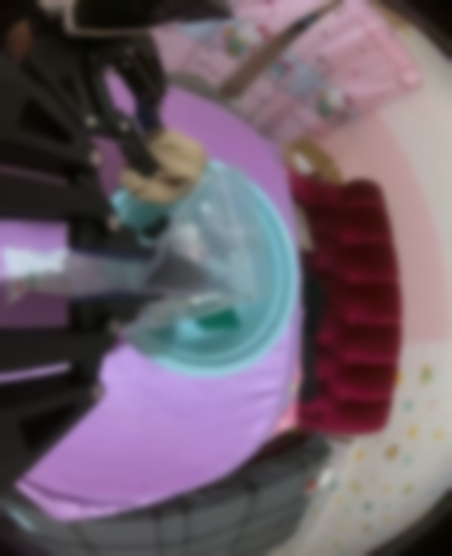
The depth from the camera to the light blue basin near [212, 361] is 22.8 centimeters.
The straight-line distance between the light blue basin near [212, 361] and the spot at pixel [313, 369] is 78.8 centimeters.
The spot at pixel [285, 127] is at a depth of 112.1 centimeters.
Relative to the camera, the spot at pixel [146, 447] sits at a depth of 22.6 centimeters.
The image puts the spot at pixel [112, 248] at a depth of 8.0 centimeters.
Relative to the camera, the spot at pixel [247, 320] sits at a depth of 30.4 centimeters.
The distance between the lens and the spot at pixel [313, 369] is 79.4 centimeters.
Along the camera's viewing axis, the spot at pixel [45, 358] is 4.4 centimeters out.
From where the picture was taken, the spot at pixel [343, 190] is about 88.4 centimeters away.
